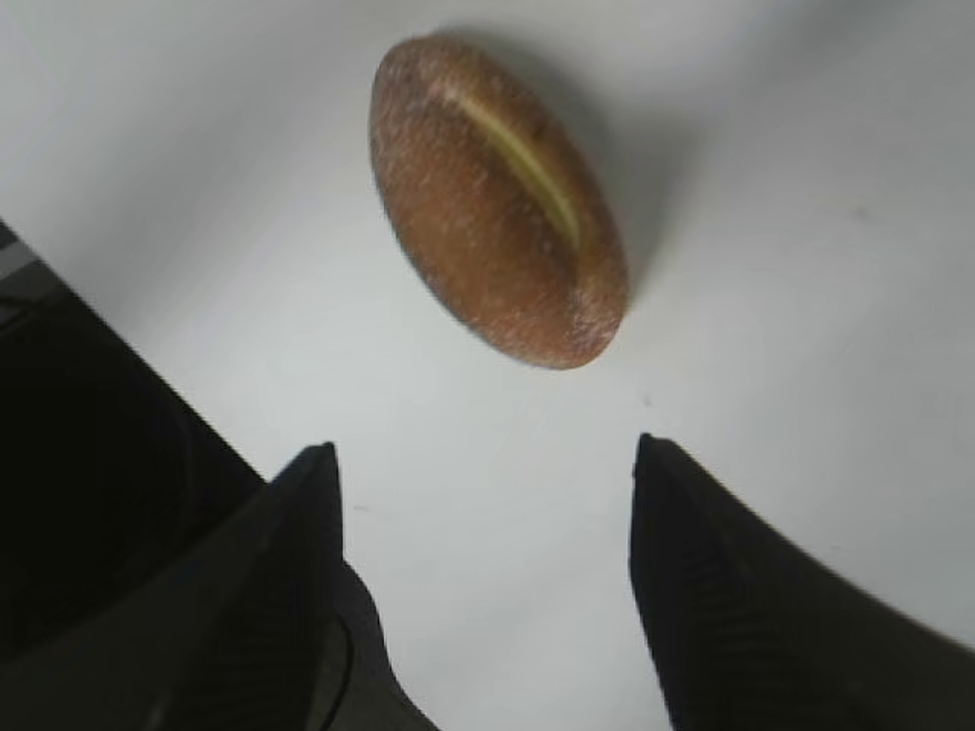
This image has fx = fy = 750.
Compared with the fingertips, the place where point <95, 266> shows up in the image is higher.
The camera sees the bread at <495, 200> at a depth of 21 centimeters.
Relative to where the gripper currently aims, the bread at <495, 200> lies 1 centimeter right and 2 centimeters up.
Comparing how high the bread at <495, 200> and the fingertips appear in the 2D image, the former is higher.
